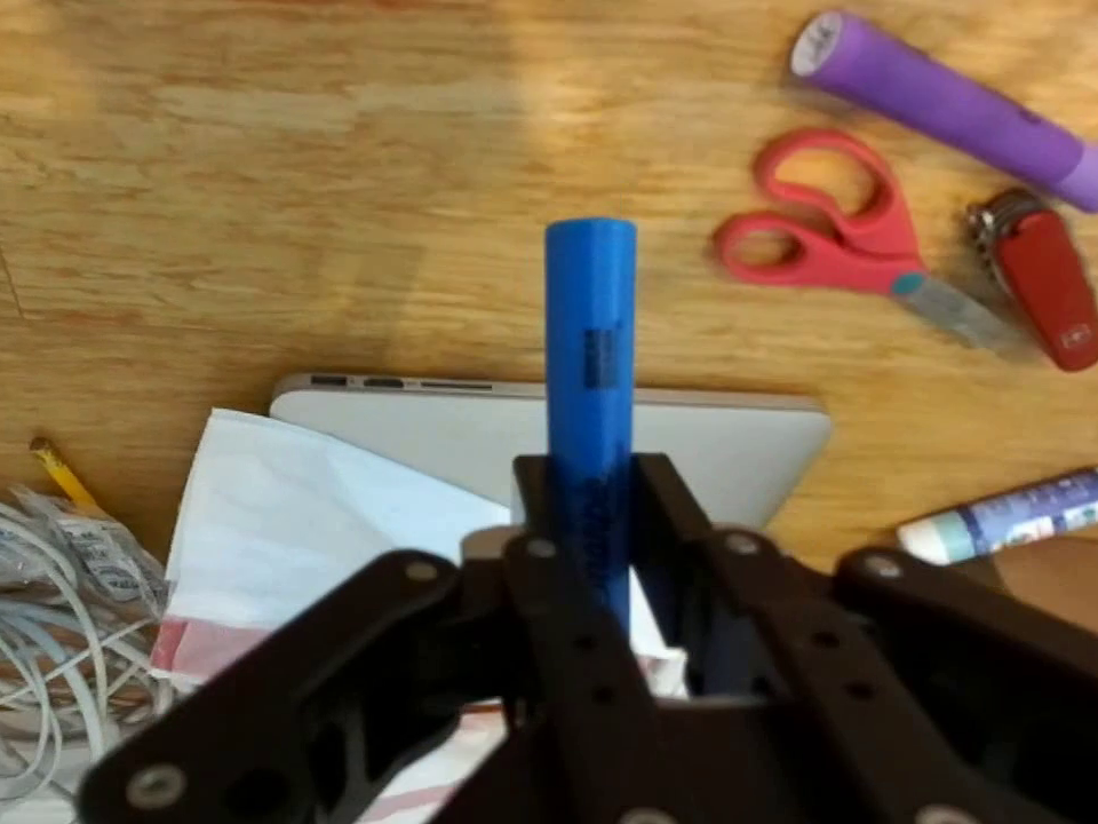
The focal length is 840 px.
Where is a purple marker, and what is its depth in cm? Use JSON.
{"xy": [962, 109], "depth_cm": 22.4}
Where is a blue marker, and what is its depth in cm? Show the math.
Position in the image: (590, 322)
Opposite edges: (548, 425), (633, 425)
Size in the image = 633 - 548 = 85 px
Real size ≈ 1.6 cm
Depth = focal length · real size / size in the image = 840 · 1.6 / 85 = 15.8 cm
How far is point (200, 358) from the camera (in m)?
0.299
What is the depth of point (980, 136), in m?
0.231
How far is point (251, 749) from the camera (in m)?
0.087
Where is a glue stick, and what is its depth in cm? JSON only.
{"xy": [1027, 515], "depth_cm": 37.7}
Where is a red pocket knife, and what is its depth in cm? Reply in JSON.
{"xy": [1055, 285], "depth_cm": 27.3}
